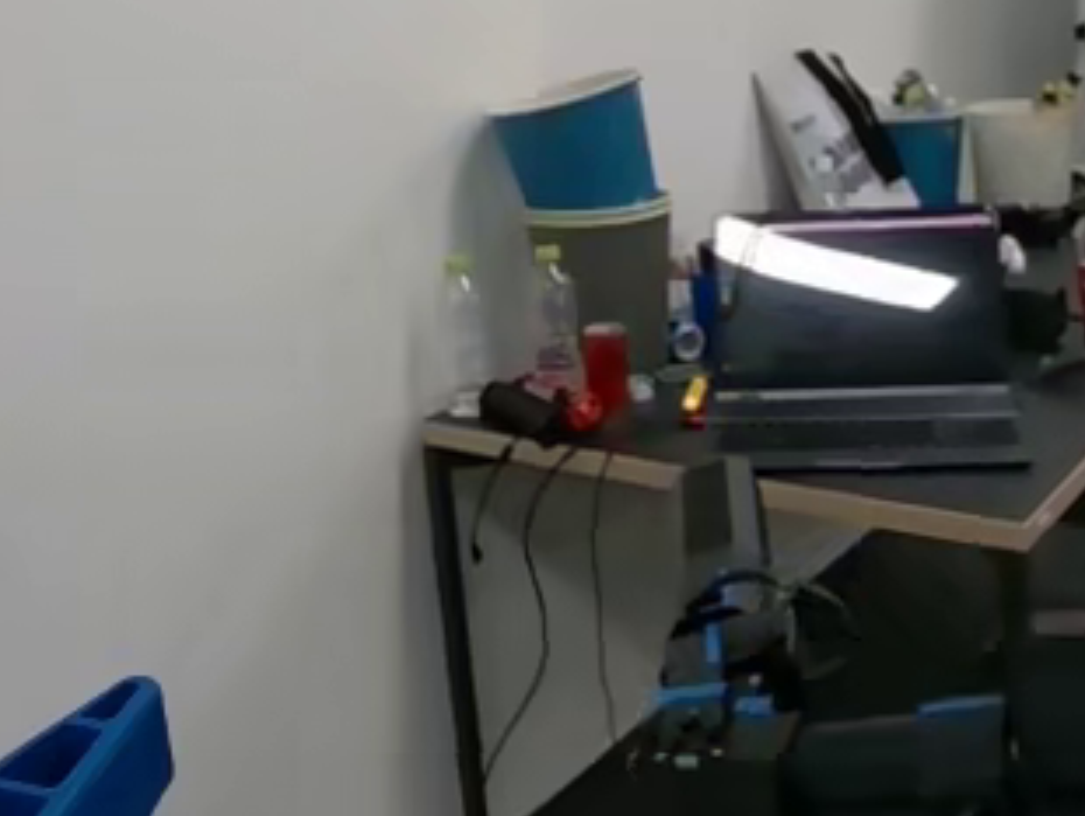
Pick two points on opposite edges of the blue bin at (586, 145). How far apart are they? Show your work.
True size ~ 17.7 cm
Opposite edges: (510, 160), (645, 135)
Apparent size = sqrt((645 - 510)**2 + (160 - 135)**2) = 137 px
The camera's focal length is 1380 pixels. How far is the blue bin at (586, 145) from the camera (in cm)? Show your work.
Distance from the camera = focal length * true size / apparent size = 1380 * 17.7 / 137 = 178.3 cm
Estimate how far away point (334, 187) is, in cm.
158.2
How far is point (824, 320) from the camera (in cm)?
170.3
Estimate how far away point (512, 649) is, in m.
1.904
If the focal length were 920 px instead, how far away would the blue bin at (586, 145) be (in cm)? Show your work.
Distance from the camera = focal length * true size / apparent size = 920 * 17.7 / 137 = 118.9 cm
